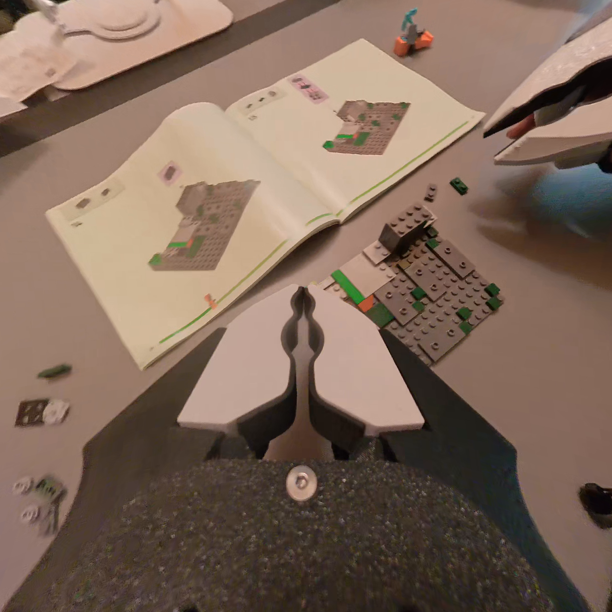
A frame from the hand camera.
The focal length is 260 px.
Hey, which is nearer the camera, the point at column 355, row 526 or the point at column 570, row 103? the point at column 355, row 526
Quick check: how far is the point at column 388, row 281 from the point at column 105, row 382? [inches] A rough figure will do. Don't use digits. nine inches
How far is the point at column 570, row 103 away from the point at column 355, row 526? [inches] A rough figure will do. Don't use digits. twelve inches
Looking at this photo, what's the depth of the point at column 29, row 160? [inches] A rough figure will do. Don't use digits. ten inches
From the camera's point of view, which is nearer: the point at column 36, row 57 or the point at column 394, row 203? the point at column 394, row 203
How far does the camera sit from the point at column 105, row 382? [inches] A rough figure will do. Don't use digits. seven inches
